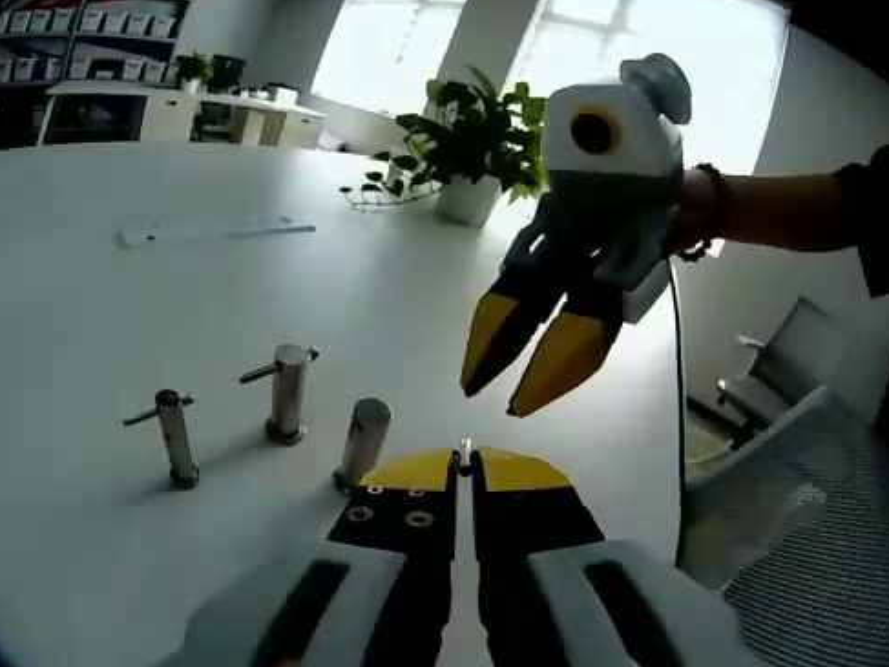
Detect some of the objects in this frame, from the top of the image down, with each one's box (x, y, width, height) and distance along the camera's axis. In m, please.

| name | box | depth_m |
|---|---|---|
| green potted plant | [173, 51, 41, 40] | 2.214 |
| green potted plant | [352, 66, 194, 161] | 0.790 |
| metal cylinder | [265, 344, 51, 102] | 0.193 |
| metal cylinder | [155, 389, 44, 99] | 0.131 |
| metal cylinder | [334, 398, 58, 97] | 0.176 |

